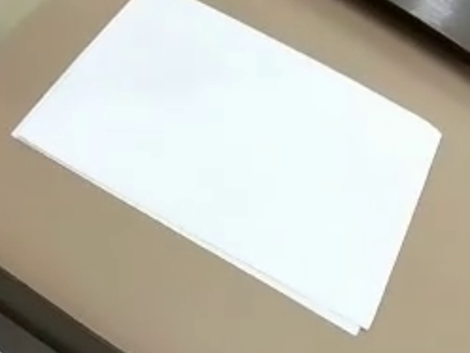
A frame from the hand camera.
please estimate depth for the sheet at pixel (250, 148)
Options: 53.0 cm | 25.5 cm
53.0 cm
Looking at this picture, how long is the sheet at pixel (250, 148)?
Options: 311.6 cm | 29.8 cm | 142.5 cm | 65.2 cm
29.8 cm
